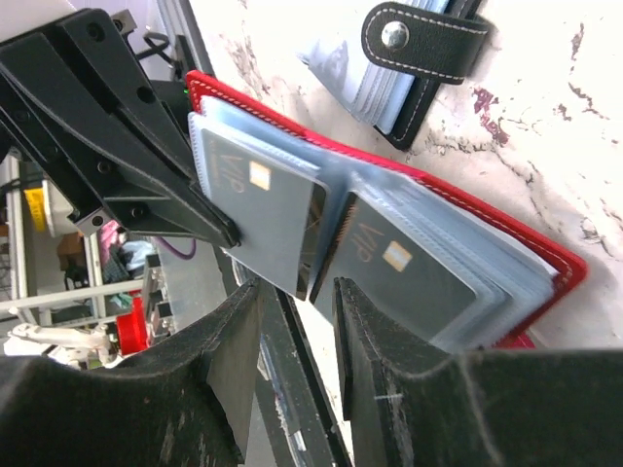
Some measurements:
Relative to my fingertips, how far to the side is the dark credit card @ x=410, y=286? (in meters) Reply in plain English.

The left/right gap between the gripper fingers and the dark credit card @ x=410, y=286 measures 0.039 m right.

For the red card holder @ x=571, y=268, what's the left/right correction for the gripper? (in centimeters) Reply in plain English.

The horizontal offset in the image from the tool tip to the red card holder @ x=571, y=268 is 8.8 cm right.

